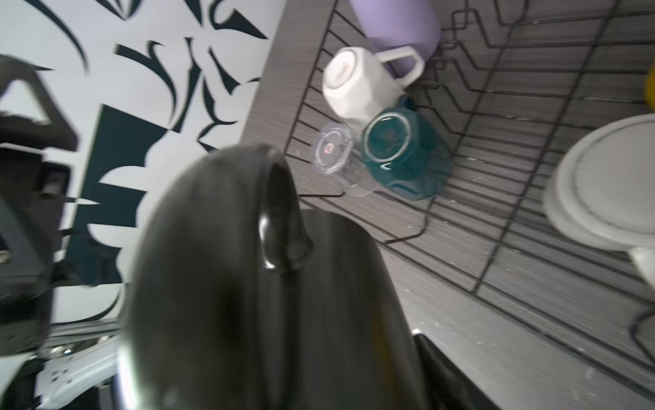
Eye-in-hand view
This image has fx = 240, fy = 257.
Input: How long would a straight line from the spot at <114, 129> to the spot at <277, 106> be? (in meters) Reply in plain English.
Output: About 0.359 metres, straight-line.
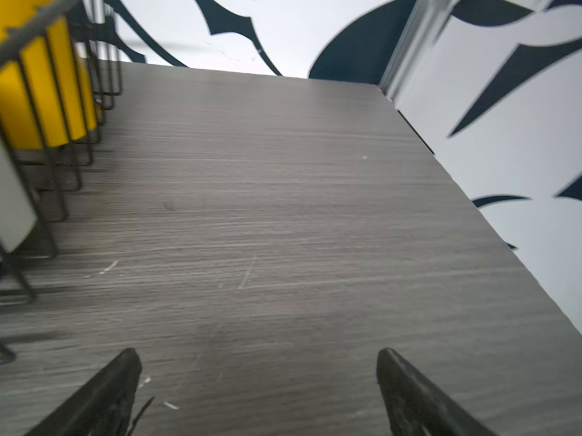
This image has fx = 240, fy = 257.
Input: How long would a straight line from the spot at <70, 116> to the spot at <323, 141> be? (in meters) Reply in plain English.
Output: About 0.251 metres, straight-line.
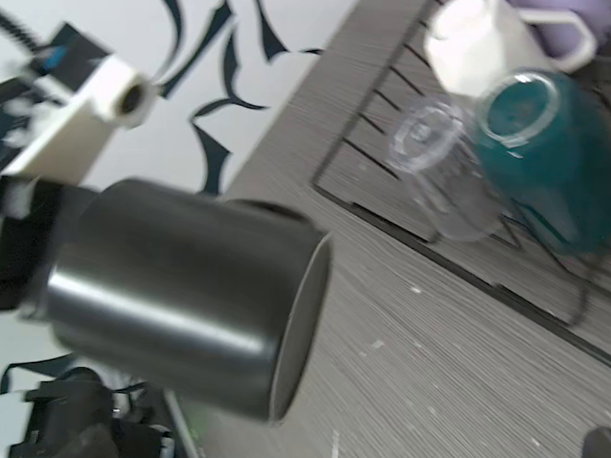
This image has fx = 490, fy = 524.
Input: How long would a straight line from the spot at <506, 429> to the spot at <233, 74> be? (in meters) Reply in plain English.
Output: About 0.590 metres, straight-line.
